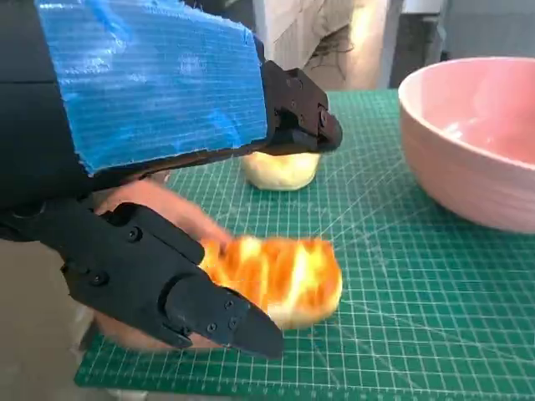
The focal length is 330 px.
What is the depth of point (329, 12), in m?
2.78
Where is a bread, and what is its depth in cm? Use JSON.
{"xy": [272, 173], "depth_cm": 31.6}
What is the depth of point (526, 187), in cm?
19.5
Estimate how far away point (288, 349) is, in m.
0.21
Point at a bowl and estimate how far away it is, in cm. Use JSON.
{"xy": [466, 109], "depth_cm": 33.0}
